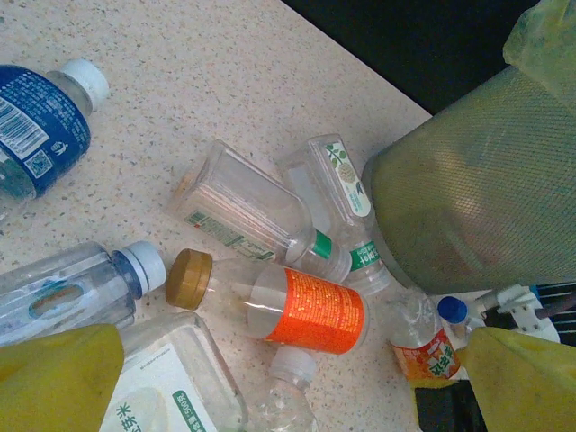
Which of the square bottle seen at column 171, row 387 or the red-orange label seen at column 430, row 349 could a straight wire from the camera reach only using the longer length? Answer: The red-orange label
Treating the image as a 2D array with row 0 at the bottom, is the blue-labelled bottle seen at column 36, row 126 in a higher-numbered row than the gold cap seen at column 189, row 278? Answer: Yes
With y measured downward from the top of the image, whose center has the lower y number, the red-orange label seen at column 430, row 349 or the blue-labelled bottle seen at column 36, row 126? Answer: The blue-labelled bottle
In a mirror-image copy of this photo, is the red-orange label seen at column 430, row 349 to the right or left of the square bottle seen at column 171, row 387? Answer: Left
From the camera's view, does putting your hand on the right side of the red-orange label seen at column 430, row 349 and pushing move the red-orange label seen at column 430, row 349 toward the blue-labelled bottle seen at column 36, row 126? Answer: Yes
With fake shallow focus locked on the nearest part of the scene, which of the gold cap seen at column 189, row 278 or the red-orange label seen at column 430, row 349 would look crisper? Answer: The gold cap
